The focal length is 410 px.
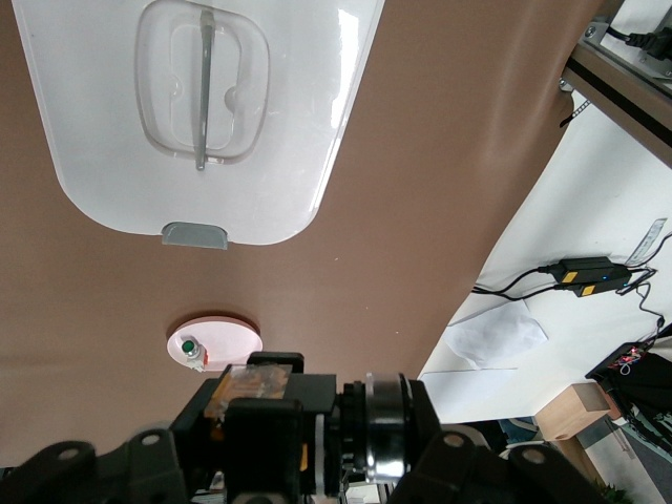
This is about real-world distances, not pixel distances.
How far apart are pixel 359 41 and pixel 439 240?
17.84 inches

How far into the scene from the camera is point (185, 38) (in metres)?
0.284

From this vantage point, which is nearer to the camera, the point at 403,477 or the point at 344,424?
the point at 403,477

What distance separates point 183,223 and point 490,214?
494 millimetres

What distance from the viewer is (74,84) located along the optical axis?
0.294m

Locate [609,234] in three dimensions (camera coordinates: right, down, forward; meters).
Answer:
(0.517, -0.042, 0.772)

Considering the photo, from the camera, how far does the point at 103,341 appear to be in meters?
0.774

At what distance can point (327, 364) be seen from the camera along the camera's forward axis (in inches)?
37.98

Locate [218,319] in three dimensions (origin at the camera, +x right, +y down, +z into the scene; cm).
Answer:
(-22.6, 11.9, 76.4)

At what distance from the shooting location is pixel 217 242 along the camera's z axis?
0.419 m

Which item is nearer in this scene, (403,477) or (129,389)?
(403,477)

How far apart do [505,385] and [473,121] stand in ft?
3.154

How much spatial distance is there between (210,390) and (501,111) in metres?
0.527

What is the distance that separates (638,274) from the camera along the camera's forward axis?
0.889 meters

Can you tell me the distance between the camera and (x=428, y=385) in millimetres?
1152

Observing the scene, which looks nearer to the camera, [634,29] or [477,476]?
[477,476]

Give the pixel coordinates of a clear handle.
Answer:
(205,85)

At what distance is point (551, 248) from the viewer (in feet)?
2.549

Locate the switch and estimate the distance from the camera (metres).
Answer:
[190,349], 0.815 metres
